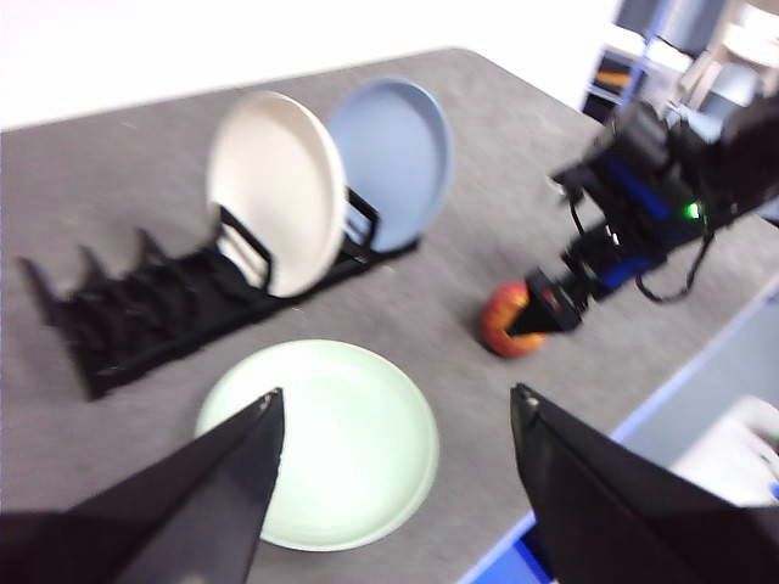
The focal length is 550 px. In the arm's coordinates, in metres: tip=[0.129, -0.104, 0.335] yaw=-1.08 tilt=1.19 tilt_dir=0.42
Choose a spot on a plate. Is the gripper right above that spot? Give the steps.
Plate: pixel (358, 465)
Going straight down, the gripper lands: below the picture
Error right in the picture ≈ 0.016 m
Error up in the picture ≈ 0.170 m
Picture right, in the arm's axes = (cos(yaw), sin(yaw)) = (cos(-1.08), sin(-1.08)) = (0.471, -0.882)
Picture up, in the arm's axes = (-sin(yaw), cos(yaw)) = (0.882, 0.471)
Move = error right × picture right + error up × picture up = 0.016 × (0.471, -0.882) + 0.170 × (0.882, 0.471) = (0.157, 0.066) m
Target = tip + move = (0.129, -0.104) + (0.157, 0.066) = (0.286, -0.038) m
Length of the move = √(0.157² + 0.066²) = 0.170 m
Lined up (within 0.02 m)? 0.170 ≥ 0.02, so no
